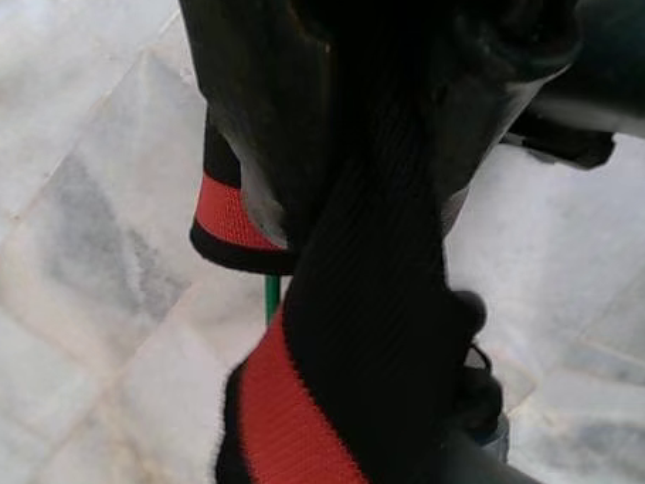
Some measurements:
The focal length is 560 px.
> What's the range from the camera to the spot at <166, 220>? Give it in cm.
Estimated at 79cm.
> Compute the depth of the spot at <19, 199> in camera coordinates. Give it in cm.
It's 80cm away.
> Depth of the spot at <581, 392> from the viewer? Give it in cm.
I'd estimate 77cm.
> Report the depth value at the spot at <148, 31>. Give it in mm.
The camera is 758mm from the spot at <148, 31>.
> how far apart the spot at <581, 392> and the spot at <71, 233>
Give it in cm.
They're about 75cm apart.
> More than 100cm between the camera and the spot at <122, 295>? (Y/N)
N.
